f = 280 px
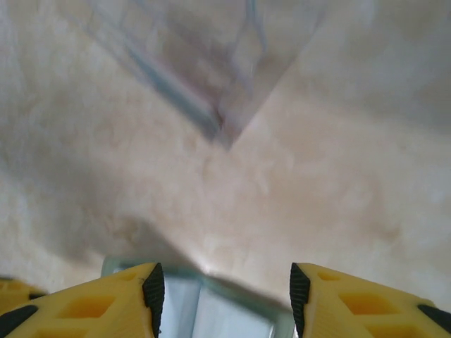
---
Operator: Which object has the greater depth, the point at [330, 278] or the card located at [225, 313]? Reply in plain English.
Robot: The more distant is the card located at [225, 313].
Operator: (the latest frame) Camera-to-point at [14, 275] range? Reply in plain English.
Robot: Looks like 338mm.
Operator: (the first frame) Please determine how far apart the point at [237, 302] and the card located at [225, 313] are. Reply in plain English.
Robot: roughly 15mm
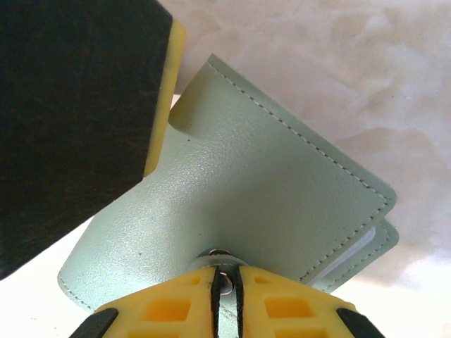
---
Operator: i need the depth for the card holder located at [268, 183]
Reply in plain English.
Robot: Close to 87mm.
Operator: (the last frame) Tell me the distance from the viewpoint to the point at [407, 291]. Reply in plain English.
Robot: Close to 98mm.
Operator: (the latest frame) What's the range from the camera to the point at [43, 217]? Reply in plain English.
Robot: It's about 46mm away.
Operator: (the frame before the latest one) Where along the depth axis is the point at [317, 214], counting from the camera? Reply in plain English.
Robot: It's roughly 187mm from the lens.
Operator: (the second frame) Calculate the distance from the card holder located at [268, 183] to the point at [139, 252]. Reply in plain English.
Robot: Approximately 55mm.
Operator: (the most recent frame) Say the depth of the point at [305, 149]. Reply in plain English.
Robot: I'd say 82mm.
